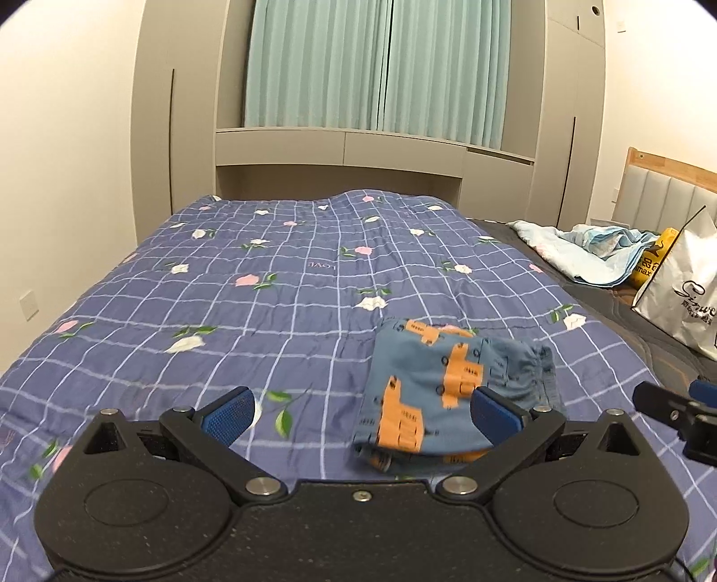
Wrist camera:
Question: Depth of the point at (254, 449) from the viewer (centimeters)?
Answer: approximately 26.8 centimeters

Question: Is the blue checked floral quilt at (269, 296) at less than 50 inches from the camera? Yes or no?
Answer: yes

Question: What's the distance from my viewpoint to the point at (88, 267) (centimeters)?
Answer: approximately 118.9 centimeters

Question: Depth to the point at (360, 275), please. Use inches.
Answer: approximately 24.8 inches

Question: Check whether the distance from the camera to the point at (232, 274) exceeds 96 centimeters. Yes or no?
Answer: no

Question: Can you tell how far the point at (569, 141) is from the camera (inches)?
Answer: approximately 63.4 inches

